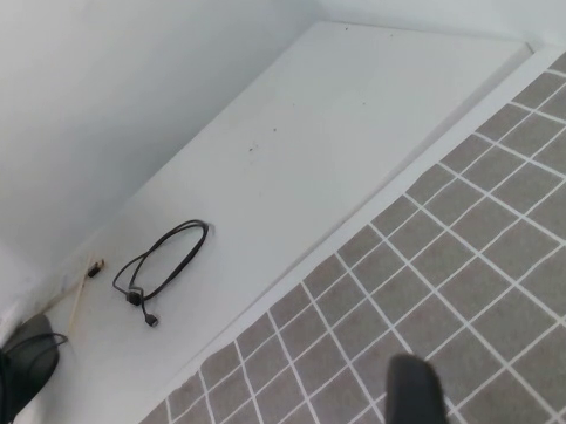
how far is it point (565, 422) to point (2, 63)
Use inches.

Approx. 42.3 inches.

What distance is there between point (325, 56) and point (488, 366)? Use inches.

Approx. 27.4 inches.

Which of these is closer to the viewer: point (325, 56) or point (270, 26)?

Point (325, 56).

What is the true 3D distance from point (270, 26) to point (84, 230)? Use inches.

Approx. 19.7 inches.

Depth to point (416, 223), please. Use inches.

Approx. 21.2 inches.

